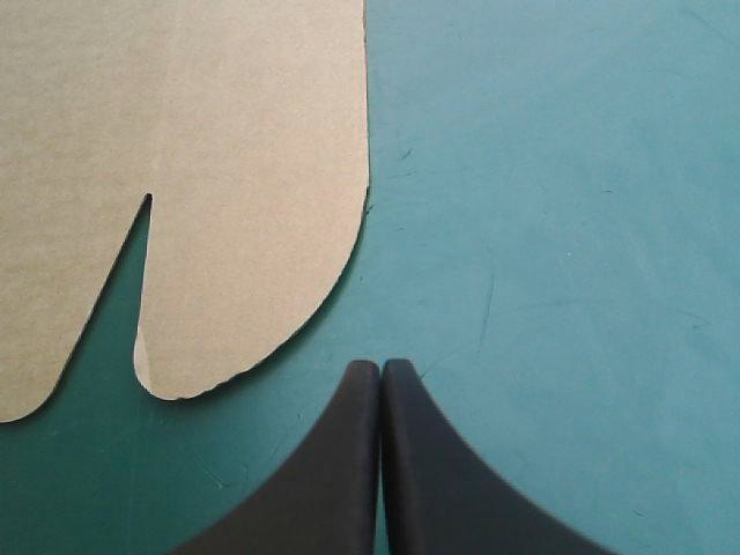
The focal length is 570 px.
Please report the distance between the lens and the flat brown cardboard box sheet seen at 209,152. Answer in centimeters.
26.3
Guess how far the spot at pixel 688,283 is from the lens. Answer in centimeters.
21.6
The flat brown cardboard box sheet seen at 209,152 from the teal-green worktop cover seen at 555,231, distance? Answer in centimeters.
15.6
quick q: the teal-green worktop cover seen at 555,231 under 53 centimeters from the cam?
yes
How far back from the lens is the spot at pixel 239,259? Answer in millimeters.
240
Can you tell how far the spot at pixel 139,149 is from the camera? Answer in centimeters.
26.6
